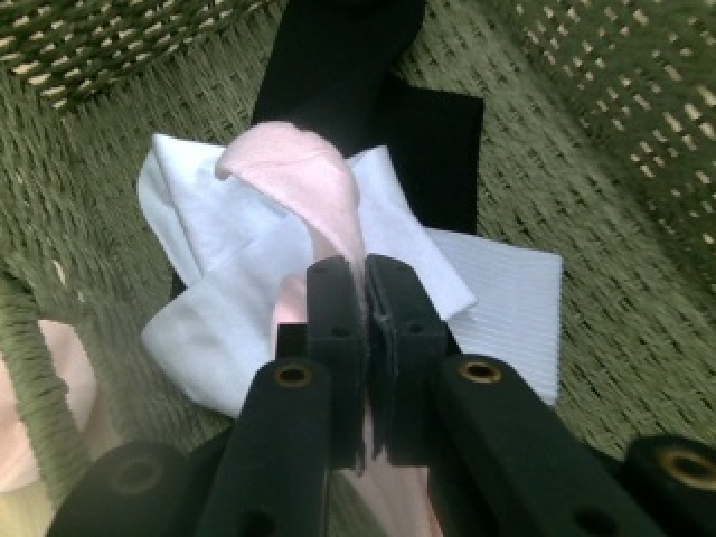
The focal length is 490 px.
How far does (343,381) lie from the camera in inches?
3.13

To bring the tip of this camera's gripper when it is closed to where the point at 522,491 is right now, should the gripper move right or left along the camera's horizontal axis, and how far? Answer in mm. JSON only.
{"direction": "right", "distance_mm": 19}

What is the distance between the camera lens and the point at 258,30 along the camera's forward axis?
277 millimetres

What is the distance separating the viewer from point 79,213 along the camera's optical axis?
22.6 cm

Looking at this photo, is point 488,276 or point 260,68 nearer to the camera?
point 488,276

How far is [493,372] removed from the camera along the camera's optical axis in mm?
74

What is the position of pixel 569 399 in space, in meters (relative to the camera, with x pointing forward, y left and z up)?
(0.232, -0.096, -0.060)

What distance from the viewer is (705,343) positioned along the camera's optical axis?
0.235 metres

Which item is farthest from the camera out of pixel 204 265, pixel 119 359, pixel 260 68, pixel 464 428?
pixel 260 68

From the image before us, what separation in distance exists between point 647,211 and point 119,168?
0.901 feet

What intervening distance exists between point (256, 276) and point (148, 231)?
79 millimetres

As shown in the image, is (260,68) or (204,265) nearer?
(204,265)

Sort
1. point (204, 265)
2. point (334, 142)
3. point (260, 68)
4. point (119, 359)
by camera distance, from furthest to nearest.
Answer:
1. point (260, 68)
2. point (334, 142)
3. point (204, 265)
4. point (119, 359)

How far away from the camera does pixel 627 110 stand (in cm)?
23.5

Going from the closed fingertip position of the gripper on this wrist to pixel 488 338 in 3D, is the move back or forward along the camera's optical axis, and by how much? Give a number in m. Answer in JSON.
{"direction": "forward", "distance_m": 0.105}

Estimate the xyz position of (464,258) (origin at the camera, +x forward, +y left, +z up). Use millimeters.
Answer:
(230, -48, 5)

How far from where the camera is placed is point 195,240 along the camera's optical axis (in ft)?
0.722

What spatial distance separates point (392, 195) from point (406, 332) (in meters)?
0.148

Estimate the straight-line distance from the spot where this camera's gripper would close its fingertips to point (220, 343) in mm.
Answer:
120

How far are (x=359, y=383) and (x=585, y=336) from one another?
0.622 feet

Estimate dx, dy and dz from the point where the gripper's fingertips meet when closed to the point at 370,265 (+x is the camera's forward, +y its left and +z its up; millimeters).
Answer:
(3, -5, 7)

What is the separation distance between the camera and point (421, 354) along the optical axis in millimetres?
79

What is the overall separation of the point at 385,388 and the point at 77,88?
266mm

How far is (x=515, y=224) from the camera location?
25.0 centimetres

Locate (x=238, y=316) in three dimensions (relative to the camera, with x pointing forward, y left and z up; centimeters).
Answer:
(21.5, 5.4, -2.2)

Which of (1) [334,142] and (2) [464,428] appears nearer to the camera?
(2) [464,428]

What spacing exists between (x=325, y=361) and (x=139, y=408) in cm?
14.1
